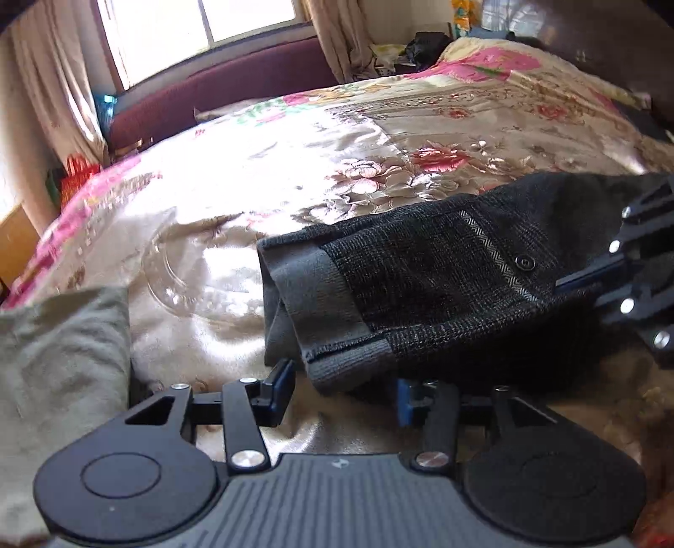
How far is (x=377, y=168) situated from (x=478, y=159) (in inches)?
5.67

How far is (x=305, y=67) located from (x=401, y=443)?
2.196 metres

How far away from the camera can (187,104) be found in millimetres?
1581

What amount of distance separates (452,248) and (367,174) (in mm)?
228

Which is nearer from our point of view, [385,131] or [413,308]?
[413,308]

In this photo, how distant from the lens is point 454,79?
77.2 centimetres

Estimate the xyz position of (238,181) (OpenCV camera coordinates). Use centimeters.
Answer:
(-15.3, -16.8, 43.3)

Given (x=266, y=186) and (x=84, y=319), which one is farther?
(x=266, y=186)

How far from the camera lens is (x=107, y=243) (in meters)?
0.367

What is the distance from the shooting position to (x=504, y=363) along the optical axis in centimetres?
13.5

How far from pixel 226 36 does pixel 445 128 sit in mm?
2112

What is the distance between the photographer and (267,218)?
313 mm

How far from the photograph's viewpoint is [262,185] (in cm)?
40.5

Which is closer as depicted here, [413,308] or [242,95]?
[413,308]

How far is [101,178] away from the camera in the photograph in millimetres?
849

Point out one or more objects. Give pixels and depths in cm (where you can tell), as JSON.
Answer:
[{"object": "window", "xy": [198, 21]}, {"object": "bed", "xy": [261, 198], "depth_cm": 36.9}, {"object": "dark garment", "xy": [435, 274], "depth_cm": 18.5}, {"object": "folded olive cloth", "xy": [58, 363]}, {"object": "maroon sofa", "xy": [218, 89], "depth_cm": 159.8}]

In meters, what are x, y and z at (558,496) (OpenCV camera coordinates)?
(0.042, 0.039, 0.041)

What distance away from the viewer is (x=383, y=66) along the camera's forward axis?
5.441 feet
